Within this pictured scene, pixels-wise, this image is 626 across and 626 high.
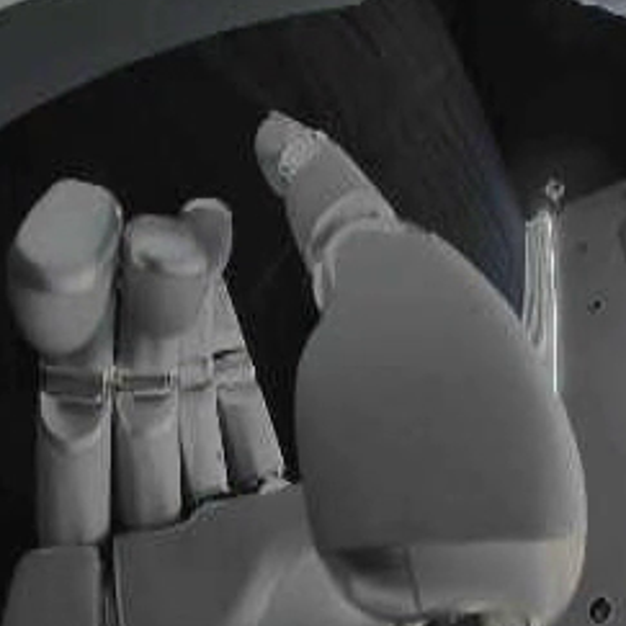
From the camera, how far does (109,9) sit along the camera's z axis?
201mm

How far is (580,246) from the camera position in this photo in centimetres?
233.5

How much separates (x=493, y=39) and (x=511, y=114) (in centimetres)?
51.8

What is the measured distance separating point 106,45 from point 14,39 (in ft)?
0.339

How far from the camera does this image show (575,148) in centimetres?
235.6

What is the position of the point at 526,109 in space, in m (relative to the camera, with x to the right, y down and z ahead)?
(1.803, -1.319, 2.385)

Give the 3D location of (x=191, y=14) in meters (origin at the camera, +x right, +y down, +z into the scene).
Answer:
(-0.127, -0.256, 0.301)

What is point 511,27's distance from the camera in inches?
83.64

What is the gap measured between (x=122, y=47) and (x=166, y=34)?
6.1cm

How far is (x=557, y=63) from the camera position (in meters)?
2.108

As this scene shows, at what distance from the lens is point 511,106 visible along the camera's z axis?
242.7 centimetres

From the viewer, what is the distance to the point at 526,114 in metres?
2.403

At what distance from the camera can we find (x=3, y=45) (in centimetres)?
14.2

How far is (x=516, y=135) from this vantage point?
8.260 feet

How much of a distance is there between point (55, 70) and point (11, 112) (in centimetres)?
4.7

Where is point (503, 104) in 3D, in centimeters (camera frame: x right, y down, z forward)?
(161.2, -136.1, 244.2)
